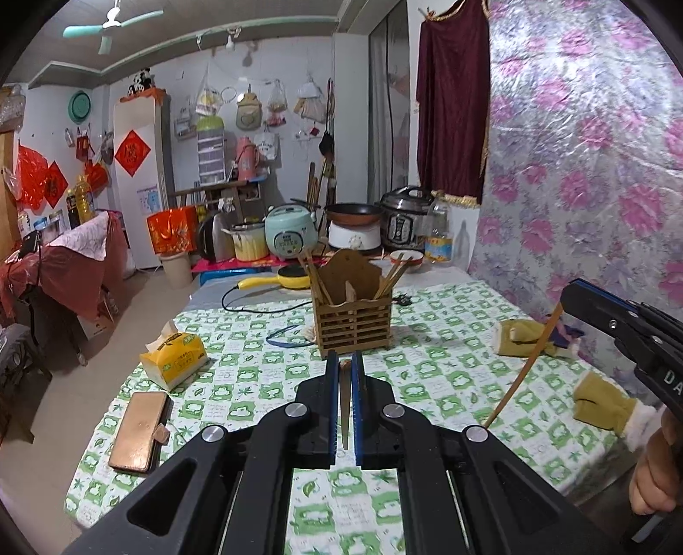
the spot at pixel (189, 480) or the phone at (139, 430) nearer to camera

spot at pixel (189, 480)

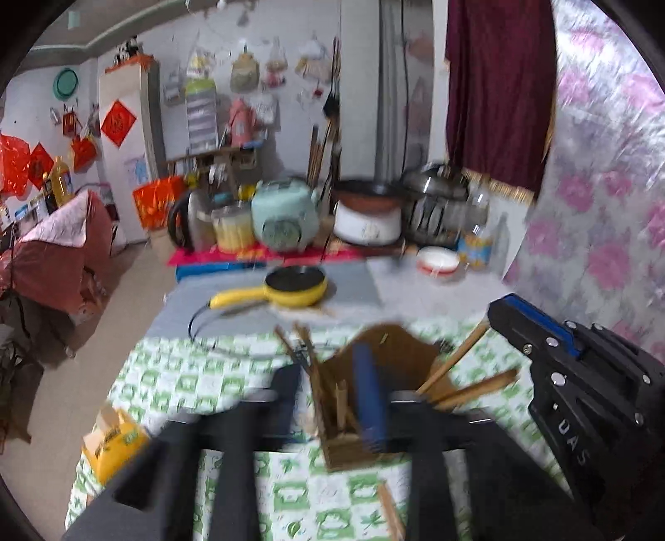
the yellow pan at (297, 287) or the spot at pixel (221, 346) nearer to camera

spot at pixel (221, 346)

